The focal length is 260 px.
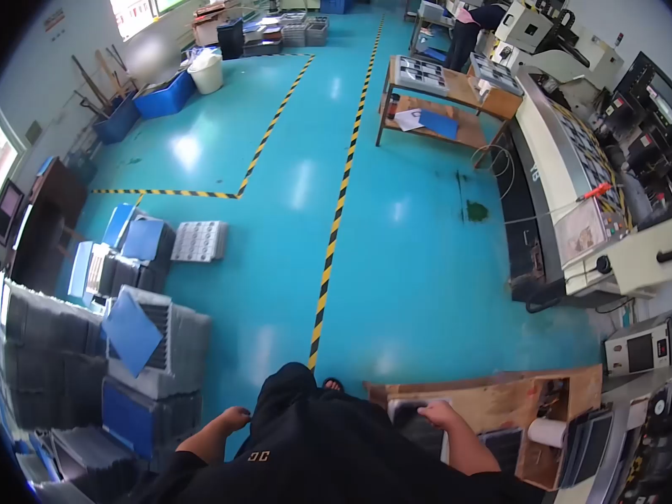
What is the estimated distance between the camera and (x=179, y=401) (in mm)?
890

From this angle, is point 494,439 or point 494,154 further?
point 494,154

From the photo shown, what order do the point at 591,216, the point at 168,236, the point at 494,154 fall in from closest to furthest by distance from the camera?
1. the point at 591,216
2. the point at 168,236
3. the point at 494,154

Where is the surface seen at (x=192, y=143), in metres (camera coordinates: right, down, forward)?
(-1.209, -0.886, 1.778)

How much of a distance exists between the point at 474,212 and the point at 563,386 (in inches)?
51.88

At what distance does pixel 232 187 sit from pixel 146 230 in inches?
26.08

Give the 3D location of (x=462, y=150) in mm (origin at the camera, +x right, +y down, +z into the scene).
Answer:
(984, -815, 1763)

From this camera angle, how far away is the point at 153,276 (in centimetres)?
120.1

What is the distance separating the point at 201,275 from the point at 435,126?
184.3 centimetres

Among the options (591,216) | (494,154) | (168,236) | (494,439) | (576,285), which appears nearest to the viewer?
(494,439)

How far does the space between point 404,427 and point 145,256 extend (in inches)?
57.07

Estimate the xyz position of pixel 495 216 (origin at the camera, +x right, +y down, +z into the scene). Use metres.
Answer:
(1.161, -0.268, 1.628)

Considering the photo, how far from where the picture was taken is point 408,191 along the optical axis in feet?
5.611

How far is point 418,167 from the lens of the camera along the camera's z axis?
1.773m

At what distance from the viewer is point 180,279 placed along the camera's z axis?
1323 mm

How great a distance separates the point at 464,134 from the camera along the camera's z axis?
1682mm

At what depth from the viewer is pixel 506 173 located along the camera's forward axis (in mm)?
1555

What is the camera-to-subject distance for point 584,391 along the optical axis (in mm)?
488

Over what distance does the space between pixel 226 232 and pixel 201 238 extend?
0.164 meters

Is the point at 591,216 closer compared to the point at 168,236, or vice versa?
the point at 591,216

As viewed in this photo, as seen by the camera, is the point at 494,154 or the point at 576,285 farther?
the point at 494,154

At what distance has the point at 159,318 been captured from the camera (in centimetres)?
80.3

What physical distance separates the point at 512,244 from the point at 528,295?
16.76 inches
